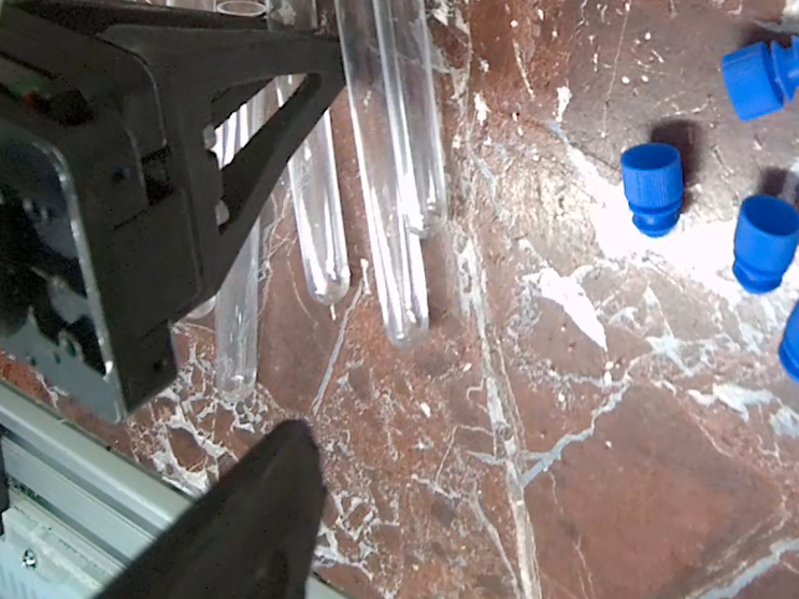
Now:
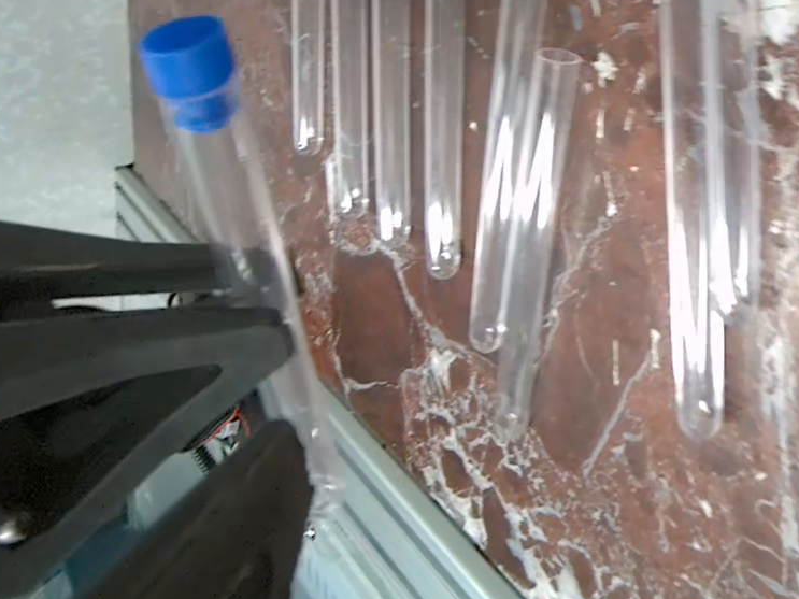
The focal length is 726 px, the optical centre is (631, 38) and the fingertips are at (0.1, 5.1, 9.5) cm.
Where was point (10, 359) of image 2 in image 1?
out of view
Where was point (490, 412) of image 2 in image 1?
[215, 379]
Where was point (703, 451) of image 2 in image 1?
[417, 358]
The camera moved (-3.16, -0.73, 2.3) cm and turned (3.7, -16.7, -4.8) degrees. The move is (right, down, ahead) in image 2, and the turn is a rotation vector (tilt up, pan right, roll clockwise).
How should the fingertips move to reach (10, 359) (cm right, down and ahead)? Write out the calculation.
Match in image 1: out of view, so can't triangulate
Estimated depth ~ 14.8 cm
Right of the camera ~ -12.7 cm
Down from the camera ~ 6.1 cm
From the fingertips = (right, down, depth) - fingertips = (-12.7, 6.1, 14.8) - (0.1, 5.1, 9.5) = (-12.8, 1.0, 5.3) cm
Is that point where the fingertips would close? no
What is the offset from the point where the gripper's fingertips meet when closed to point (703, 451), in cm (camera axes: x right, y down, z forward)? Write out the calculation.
Match in image 1: (417, 358)
Lens distortion: small
Corrected for the turn = (417, 358) rotated by (-3.7, 16.7, 4.8) degrees = (604, 389)
Disparity in x = 604 - 703 = -99 px
Pixels from centre = 604 - 631 = -27 px
Depth = (focal length * move right - pixels from centre * move ahead) / disparity = (726 * (-3.16) - (-27) * 2.3) / (-99) = (-2294.16 - (-62.1)) / (-99) = -2232.06 / (-99) = 22.5 cm
Right of the camera ~ 2.2 cm
Down from the camera ~ 11.9 cm
From the fingertips = (right, down, depth) - fingertips = (2.2, 11.9, 22.5) - (0.1, 5.1, 9.5) = (2.1, 6.8, 13.0) cm
Is that point where the fingertips would close? no
